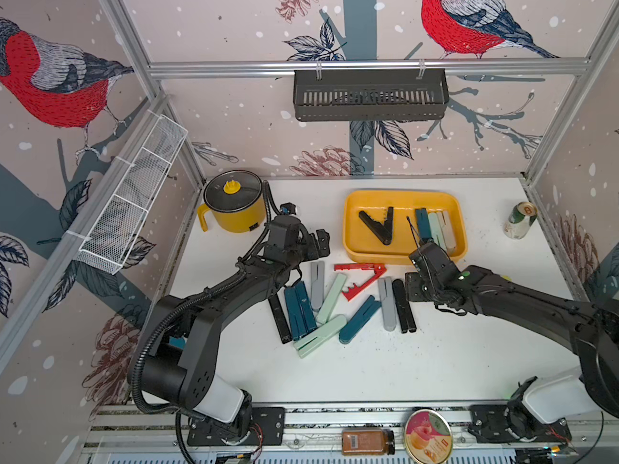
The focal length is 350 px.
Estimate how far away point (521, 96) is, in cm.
103.9
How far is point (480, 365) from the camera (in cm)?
83.4
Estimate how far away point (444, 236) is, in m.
1.037
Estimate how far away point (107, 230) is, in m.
0.810
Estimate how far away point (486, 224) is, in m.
1.100
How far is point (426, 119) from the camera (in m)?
1.110
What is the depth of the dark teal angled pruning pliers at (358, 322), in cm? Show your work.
True size ≈ 13.6 cm
Edges: (341, 343), (376, 300)
Size in the image = √((376 - 341)² + (343 - 300)²) = 55 px
Depth = focal length × true size / size in the image = 350 × 13.6 / 55 = 86.5 cm
